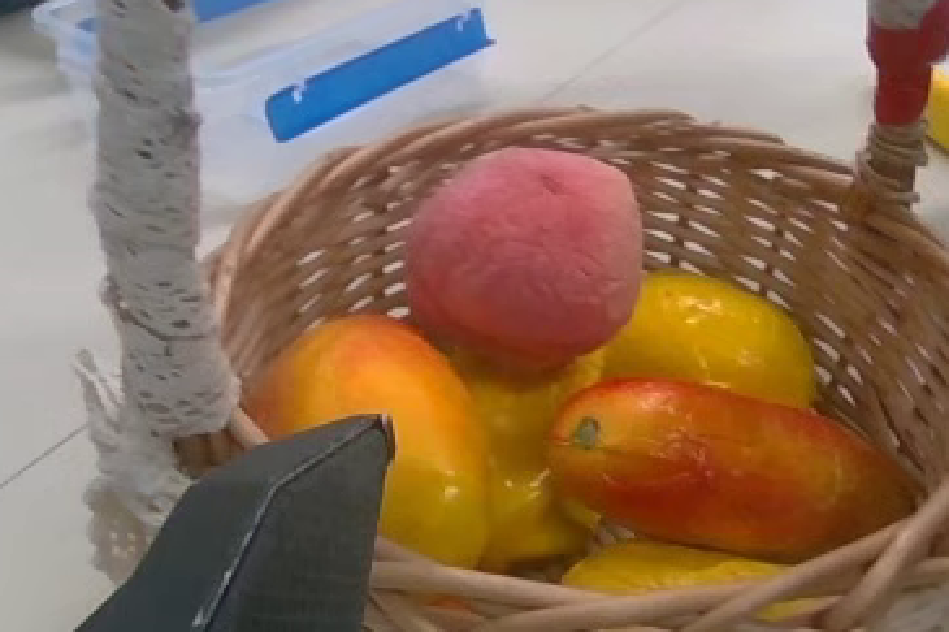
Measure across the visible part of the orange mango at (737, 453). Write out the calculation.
Physical span ≈ 3.8 cm
Endpoints: (720, 549), (748, 398)
Apparent span = √((748 - 720)² + (549 - 398)²) = 154 px
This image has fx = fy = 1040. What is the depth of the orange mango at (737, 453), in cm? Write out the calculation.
Distance = focal length · physical span / apparent span = 1040 · 3.8 / 154 = 25.7 cm
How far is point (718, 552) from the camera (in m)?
0.249
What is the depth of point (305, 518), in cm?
7.9
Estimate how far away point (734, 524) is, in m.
0.244
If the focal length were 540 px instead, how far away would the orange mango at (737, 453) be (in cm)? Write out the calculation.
Distance = focal length · physical span / apparent span = 540 · 3.8 / 154 = 13.3 cm
